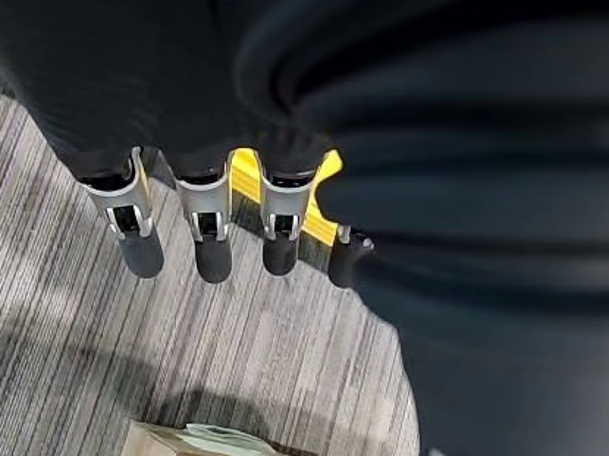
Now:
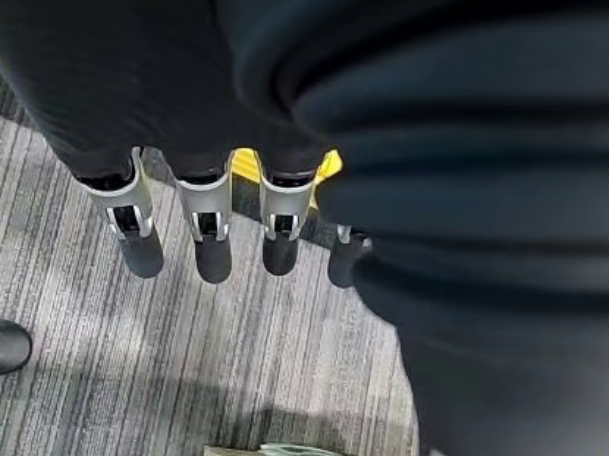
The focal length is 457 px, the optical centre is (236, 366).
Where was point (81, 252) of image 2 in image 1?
[22, 214]
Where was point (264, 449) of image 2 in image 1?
[190, 428]
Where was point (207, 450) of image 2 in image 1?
[132, 424]
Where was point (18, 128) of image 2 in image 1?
out of view
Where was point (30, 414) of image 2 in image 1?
out of view
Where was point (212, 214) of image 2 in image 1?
on the gripper
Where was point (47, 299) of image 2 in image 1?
out of view
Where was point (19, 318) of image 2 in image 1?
out of view
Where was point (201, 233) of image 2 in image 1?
on the gripper
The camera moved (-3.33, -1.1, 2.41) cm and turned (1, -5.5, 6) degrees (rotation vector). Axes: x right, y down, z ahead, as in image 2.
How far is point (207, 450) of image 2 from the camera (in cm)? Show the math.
In image 1: (132, 424)
Lens distortion: small
Without the rotation = (132, 424) rotated by (-1, 5.5, -6) degrees = (184, 439)
Parallax in x = 184 - 207 = -23 px
Pixels from centre = 184 - 236 = -52 px
Depth = (focal length * move right - pixels from centre * move ahead) / parallax = (457 * (-3.33) - (-52) * 2.41) / (-23) = (-1521.81 - (-125.32)) / (-23) = -1396.49 / (-23) = 60.7 cm
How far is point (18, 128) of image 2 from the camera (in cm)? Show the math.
In image 1: out of view, so can't triangulate
Estimated depth ~ 54.5 cm
